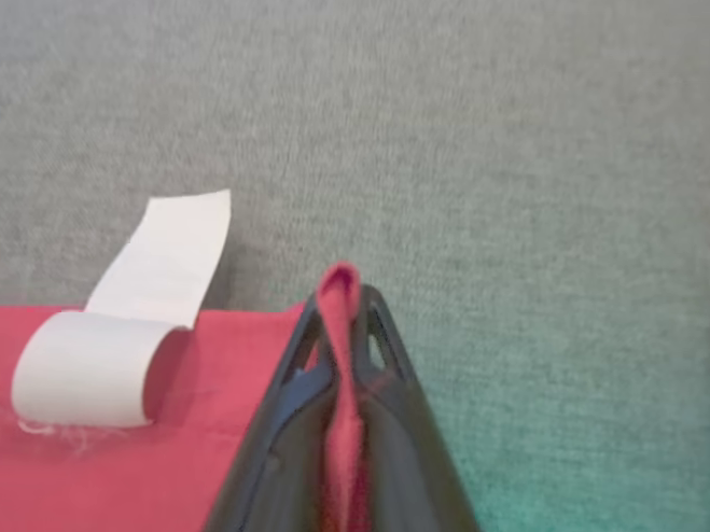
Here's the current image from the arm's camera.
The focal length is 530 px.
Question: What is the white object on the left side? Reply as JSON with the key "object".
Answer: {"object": "white label"}

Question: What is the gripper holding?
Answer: The gripper is pinching a fold of red fabric.

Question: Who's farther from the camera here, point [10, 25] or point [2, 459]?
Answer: I think point [10, 25].

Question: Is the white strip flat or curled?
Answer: Curled over

